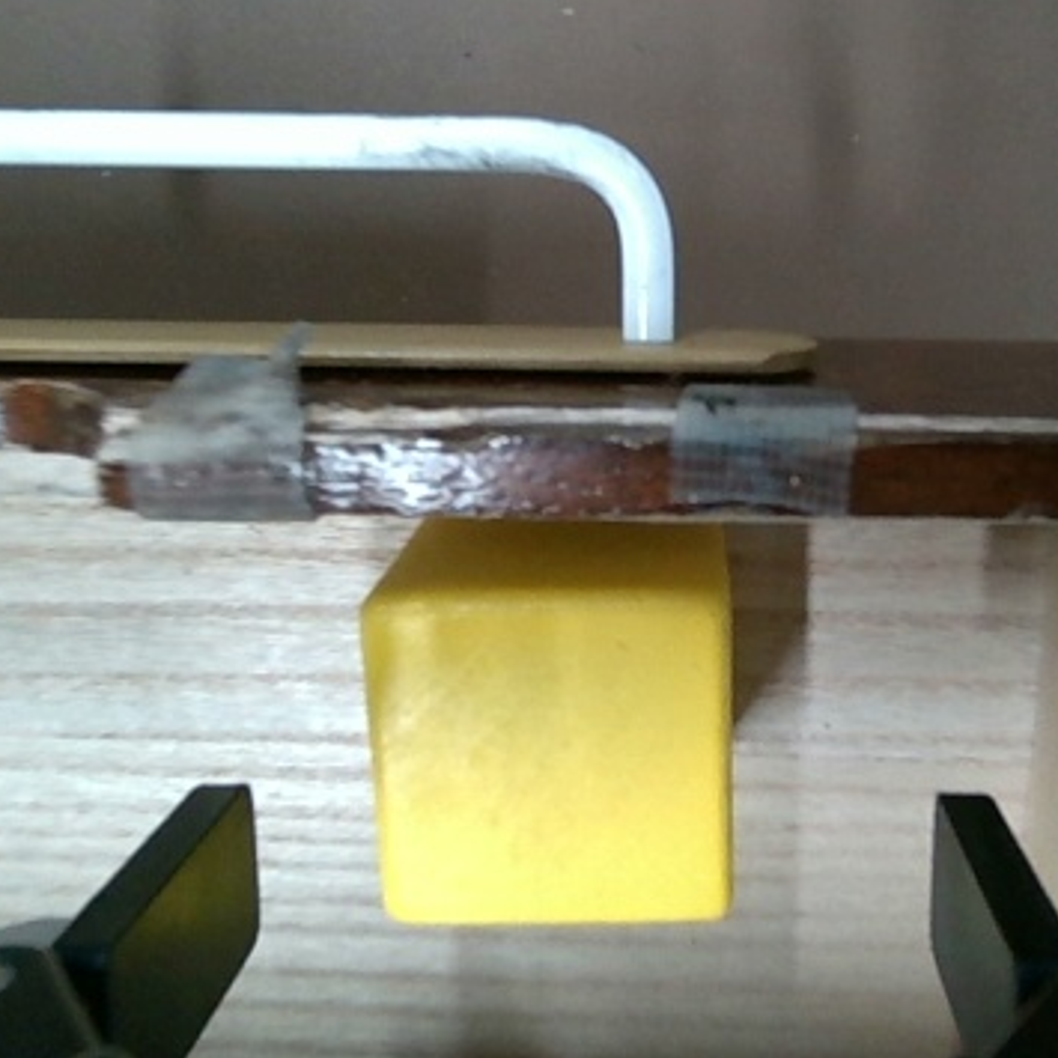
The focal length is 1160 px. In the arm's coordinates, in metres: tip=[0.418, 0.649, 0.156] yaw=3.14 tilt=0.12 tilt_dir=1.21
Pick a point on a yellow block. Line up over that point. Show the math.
Yellow block: pixel (549, 663)
Where the gripper would land: (605, 815)
Offset right in the picture ≈ -0.007 m
Offset up in the picture ≈ 0.024 m
Picture right, in the arm's axes = (cos(yaw), sin(yaw)) = (cos(3.14), sin(3.14)) = (-1.000, 0.002)
Picture up, in the arm's axes = (-sin(yaw), cos(yaw)) = (-0.002, -1.000)
Move = offset right × picture right + offset up × picture up = -0.007 × (-1.000, 0.002) + 0.024 × (-0.002, -1.000) = (0.007, -0.024) m
Target = tip + move = (0.418, 0.649) + (0.007, -0.024) = (0.425, 0.625) m
Length of the move = √(0.007² + (-0.024)²) = 0.025 m
Lined up to begin with (within 0.02 m)? 0.025 ≥ 0.02, so no
